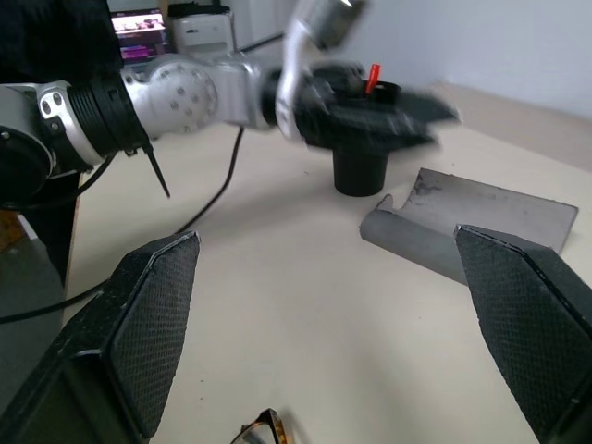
depth at point (x=176, y=319) - 3.2 inches.
point (x=545, y=351) depth estimate - 2.6 inches.
point (x=508, y=360) depth estimate - 3.0 inches.
point (x=468, y=213) observed depth - 14.3 inches.
point (x=130, y=376) camera depth - 2.4 inches.
point (x=49, y=125) distance from lens - 10.0 inches.
